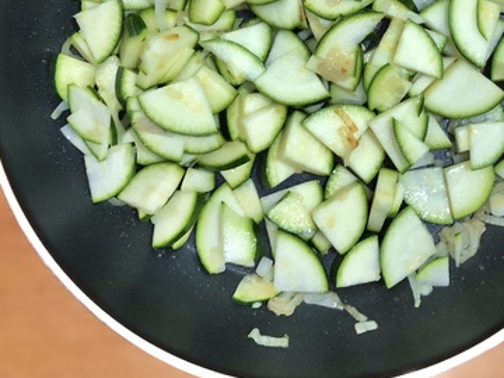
Question: Let me know the depth of the chopped onion at (269, 339). Reply in plain English.
Answer: In this image, the depth of the chopped onion at (269, 339) is roughly 482 mm.

Question: For this image, determine the depth of the frying pan at (178, 280). Reply in plain English.
Answer: The frying pan at (178, 280) lies at roughly 494 mm from the camera.

